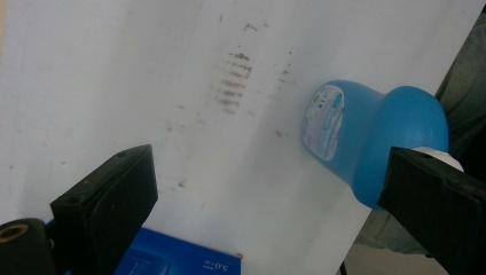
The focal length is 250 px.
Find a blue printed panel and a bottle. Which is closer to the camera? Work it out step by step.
Blue printed panel: at (178, 259), depth ≈ 31.4 cm
Bottle: at (366, 138), depth ≈ 16.2 cm
Comparison: 16.2 < 31.4
Answer: bottle
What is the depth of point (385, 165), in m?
0.149
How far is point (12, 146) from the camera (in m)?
0.316
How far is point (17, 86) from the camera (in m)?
0.298
